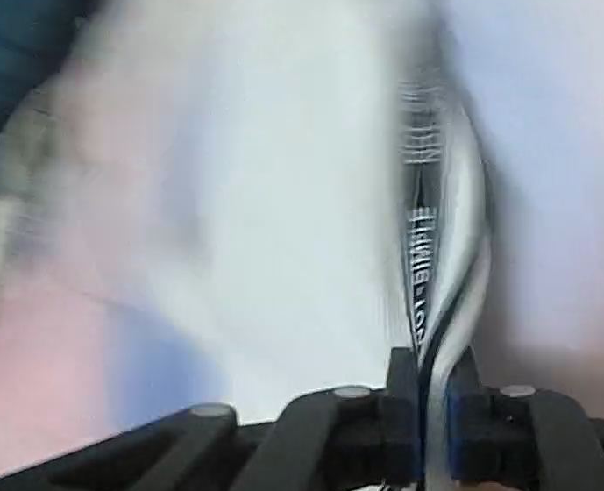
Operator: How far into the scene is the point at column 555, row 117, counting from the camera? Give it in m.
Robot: around 0.196 m
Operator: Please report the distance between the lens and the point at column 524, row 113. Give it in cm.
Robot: around 20.8 cm
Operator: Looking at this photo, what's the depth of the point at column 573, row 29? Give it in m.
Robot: around 0.194 m
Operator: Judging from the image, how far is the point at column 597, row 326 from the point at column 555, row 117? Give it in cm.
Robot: around 7.2 cm
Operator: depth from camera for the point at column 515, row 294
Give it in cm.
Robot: around 18.3 cm
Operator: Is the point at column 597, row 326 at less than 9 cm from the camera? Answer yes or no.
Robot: no
